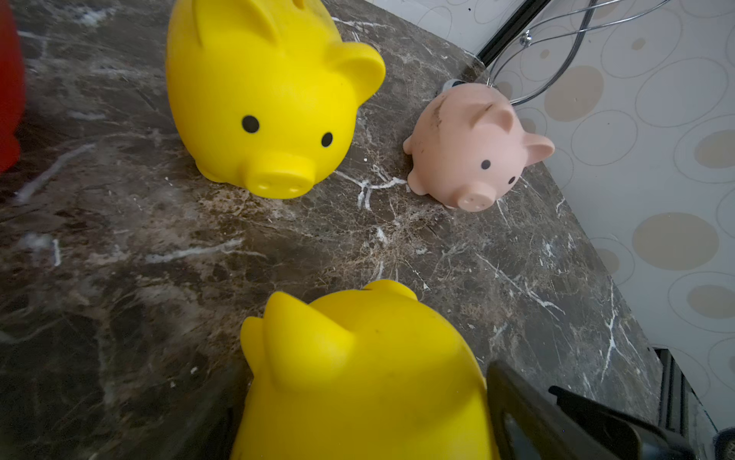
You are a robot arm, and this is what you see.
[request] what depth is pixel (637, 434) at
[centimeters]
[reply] about 11.3 cm
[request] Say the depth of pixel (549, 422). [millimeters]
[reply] about 66 mm
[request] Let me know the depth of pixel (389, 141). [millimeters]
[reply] about 292 mm
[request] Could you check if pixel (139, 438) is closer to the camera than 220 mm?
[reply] yes
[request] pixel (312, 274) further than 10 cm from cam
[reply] yes
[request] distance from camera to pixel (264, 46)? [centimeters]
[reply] about 10.4 cm
